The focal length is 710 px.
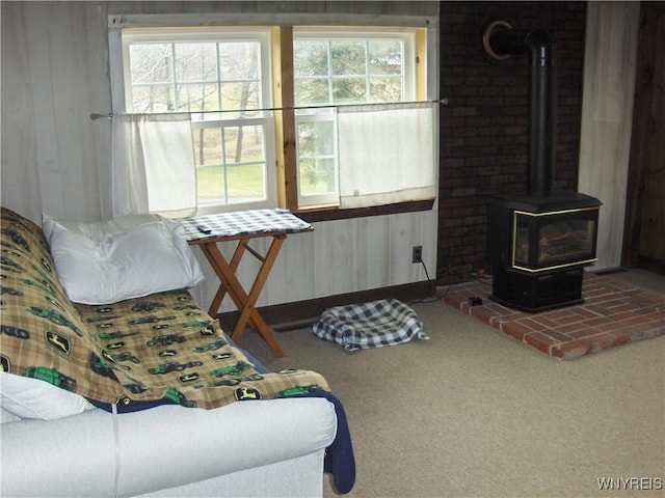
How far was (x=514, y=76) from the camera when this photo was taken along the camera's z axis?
16.3ft

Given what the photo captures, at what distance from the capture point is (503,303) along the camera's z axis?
4602 millimetres

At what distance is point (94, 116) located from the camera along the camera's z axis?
12.5 ft

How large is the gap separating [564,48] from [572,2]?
0.32 m

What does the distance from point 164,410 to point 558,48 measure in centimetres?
424

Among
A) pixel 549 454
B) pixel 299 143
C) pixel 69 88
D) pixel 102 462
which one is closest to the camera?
pixel 102 462

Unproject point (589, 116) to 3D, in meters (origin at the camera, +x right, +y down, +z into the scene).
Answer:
(1.91, -0.99, 5.28)

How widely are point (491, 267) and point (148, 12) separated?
9.47 ft

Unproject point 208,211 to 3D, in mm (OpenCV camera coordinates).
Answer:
(-744, -227, 4250)

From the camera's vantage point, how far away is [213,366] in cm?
260

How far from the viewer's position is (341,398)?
3467 mm

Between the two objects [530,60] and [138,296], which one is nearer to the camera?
[138,296]

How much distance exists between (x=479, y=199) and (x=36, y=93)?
2.95m

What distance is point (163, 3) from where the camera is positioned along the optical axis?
389 centimetres

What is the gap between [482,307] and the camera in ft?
15.0

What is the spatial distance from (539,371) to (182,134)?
233cm

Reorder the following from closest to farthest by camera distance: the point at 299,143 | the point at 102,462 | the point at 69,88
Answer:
the point at 102,462, the point at 69,88, the point at 299,143

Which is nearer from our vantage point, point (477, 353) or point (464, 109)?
point (477, 353)

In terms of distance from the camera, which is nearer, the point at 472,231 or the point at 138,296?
the point at 138,296

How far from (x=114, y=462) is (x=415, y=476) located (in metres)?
1.36

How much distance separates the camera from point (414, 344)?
414 cm

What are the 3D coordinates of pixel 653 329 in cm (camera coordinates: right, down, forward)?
(188, 47, 417)

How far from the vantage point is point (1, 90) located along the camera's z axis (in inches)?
144
